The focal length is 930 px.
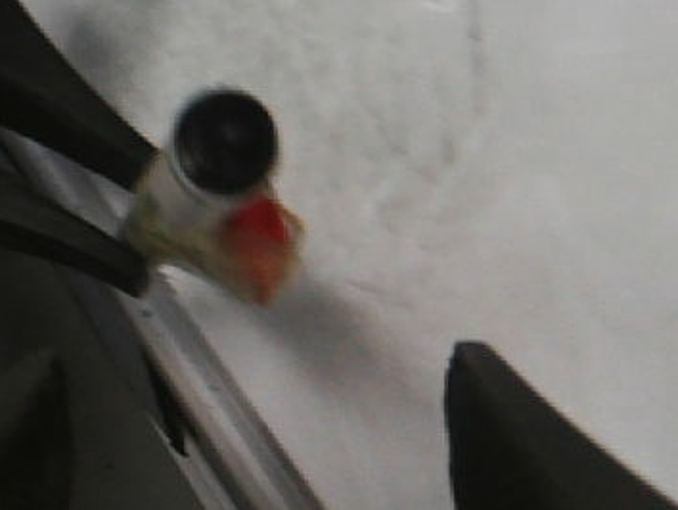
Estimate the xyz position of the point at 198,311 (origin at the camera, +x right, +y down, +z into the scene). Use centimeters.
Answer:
(-4.5, 1.8, 30.1)

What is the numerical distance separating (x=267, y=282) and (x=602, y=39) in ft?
0.33

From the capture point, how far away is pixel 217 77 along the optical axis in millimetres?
295

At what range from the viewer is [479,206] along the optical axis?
0.796 feet

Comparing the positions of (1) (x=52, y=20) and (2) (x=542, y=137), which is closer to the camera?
(2) (x=542, y=137)

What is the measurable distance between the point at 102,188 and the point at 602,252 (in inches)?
7.10

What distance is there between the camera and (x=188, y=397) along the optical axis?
11.57 inches

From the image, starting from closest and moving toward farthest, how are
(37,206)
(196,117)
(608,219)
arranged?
(196,117) → (37,206) → (608,219)

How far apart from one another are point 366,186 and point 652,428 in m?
0.09

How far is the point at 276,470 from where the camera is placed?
27.8cm

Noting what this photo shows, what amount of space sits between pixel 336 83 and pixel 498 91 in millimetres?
51

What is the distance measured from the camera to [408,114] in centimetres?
25.4

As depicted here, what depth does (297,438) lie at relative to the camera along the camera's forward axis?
0.908 ft

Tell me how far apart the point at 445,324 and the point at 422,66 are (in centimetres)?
6.9

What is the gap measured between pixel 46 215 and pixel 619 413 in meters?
0.14

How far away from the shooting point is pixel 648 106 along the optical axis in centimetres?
21.8

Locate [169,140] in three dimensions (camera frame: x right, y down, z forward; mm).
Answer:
(-24, -16, 130)

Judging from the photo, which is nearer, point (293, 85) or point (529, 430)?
point (529, 430)

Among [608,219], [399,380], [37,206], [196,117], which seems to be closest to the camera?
[196,117]

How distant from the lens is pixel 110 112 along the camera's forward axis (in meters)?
0.20

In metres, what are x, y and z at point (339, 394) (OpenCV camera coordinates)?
(0.000, 0.039, 0.269)

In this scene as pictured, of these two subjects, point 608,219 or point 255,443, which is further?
point 255,443

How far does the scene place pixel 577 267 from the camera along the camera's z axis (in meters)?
0.23
